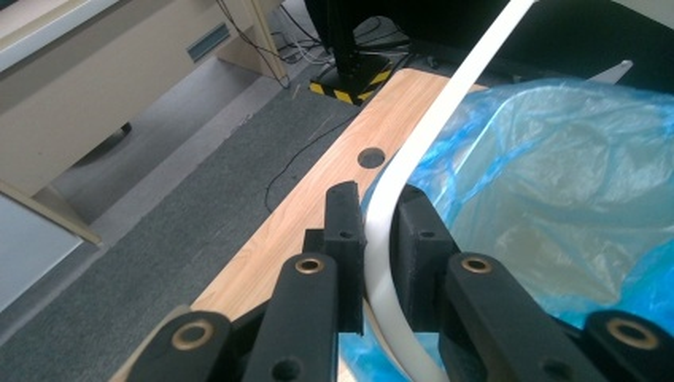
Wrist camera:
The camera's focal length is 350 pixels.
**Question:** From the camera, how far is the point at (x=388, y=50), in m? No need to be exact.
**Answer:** 1.71 m

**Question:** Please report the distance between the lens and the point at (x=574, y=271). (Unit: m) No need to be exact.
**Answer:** 0.21 m

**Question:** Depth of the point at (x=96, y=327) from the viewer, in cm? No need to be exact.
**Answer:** 119 cm

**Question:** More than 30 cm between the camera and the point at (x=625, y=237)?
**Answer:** No

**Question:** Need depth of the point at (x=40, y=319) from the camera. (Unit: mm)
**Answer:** 1248 mm

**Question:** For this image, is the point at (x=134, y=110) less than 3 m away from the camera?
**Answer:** Yes

